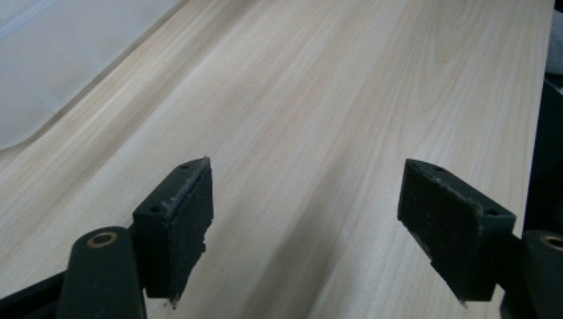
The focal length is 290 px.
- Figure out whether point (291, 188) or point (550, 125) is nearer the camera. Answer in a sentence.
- Pretty sure it's point (291, 188).
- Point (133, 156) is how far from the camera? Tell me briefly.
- Somewhere near 13 cm.
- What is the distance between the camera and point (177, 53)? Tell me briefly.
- Roughly 15 cm.
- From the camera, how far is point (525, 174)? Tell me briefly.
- Looks like 16 cm.
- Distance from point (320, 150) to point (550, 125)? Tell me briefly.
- About 27 cm, straight-line.
